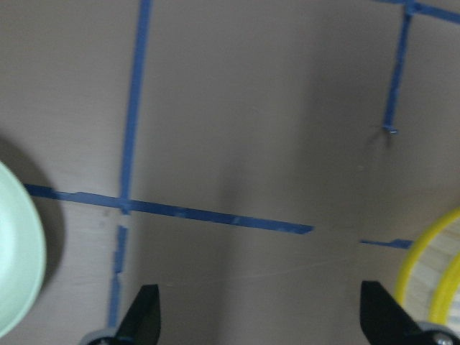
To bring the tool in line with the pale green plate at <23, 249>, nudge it left.
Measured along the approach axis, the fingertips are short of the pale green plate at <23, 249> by 0.133 metres.
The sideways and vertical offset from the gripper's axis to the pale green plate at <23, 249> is 0.199 metres left and 0.026 metres down.
